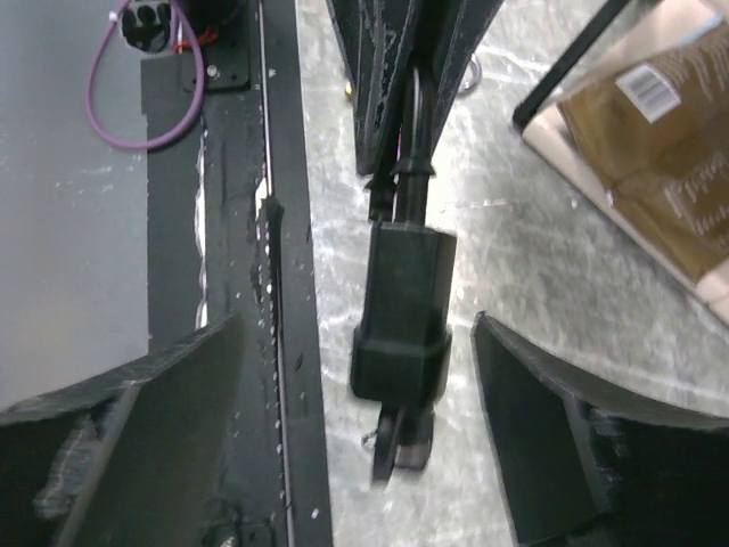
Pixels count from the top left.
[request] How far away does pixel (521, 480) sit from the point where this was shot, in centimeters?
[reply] 10.5
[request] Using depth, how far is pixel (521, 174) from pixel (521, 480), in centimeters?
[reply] 38.0
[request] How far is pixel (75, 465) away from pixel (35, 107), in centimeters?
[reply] 53.8
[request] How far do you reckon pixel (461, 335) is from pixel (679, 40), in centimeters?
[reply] 34.5
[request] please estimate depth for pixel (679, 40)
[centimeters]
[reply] 41.6
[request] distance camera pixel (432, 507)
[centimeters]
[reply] 37.6
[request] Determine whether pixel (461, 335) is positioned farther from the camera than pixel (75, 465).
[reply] yes
